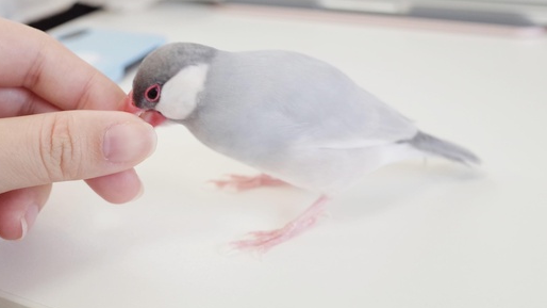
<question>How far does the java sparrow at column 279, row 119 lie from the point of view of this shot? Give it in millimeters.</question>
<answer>314 mm.</answer>
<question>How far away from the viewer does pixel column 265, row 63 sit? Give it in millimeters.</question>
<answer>322 mm.</answer>
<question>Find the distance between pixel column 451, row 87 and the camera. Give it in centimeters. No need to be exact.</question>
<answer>41 cm.</answer>
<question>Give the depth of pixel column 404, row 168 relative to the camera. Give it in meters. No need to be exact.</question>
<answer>0.36 m.</answer>
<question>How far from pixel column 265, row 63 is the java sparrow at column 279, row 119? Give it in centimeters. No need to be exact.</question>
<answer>2 cm.</answer>
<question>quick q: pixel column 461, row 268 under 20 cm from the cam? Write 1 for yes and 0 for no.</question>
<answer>0</answer>
